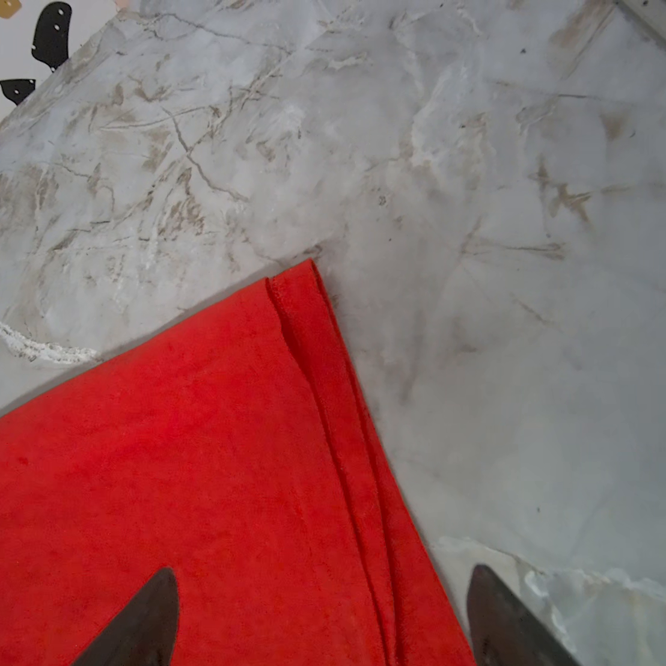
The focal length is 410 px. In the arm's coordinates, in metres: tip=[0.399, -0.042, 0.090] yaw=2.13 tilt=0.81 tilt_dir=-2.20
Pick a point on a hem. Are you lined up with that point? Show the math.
Hem: pixel (359, 463)
Spot straight below the gripper: (383, 543)
Error right in the image ≈ -0.009 m
Error up in the image ≈ 0.028 m
Image right, in the arm's axes = (cos(yaw), sin(yaw)) = (cos(2.13), sin(2.13)) = (-0.531, 0.848)
Image up, in the arm's axes = (-sin(yaw), cos(yaw)) = (-0.848, -0.531)
Move = error right · image right + error up · image up = -0.009 · (-0.531, 0.848) + 0.028 · (-0.848, -0.531) = (-0.019, -0.022) m
New position = tip + move = (0.399, -0.042) + (-0.019, -0.022) = (0.380, -0.064) m
Length of the move = √((-0.019)² + (-0.022)²) = 0.029 m
Lined up (within 0.02 m)? 0.029 ≥ 0.02, so no
